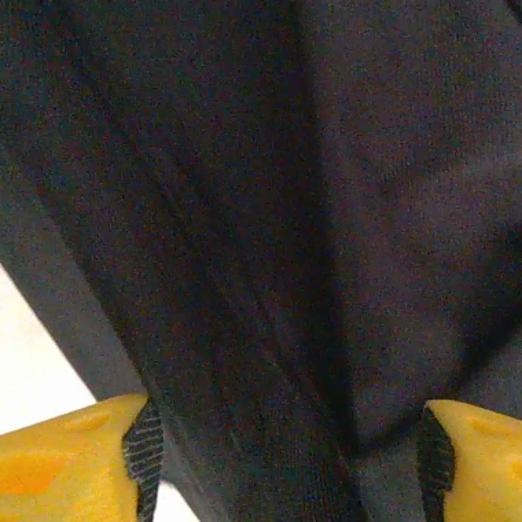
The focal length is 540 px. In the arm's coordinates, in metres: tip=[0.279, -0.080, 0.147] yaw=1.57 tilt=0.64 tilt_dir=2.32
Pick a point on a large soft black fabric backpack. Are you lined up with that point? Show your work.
Large soft black fabric backpack: at (318, 164)
Going straight down, the gripper lands at: (168, 335)
Gap right in the picture ≈ 0.045 m
Gap up in the picture ≈ 0.052 m
Picture right, in the arm's axes = (cos(yaw), sin(yaw)) = (cos(1.57), sin(1.57)) = (0.001, 1.000)
Picture up, in the arm's axes = (-sin(yaw), cos(yaw)) = (-1.000, 0.001)
Move = gap right · picture right + gap up · picture up = 0.045 · (0.001, 1.000) + 0.052 · (-1.000, 0.001) = (-0.052, 0.045) m
Target = tip + move = (0.279, -0.080) + (-0.052, 0.045) = (0.227, -0.035) m
Length of the move = √((-0.052)² + 0.045²) = 0.069 m
Lined up (within 0.02 m)? 0.069 ≥ 0.02, so no
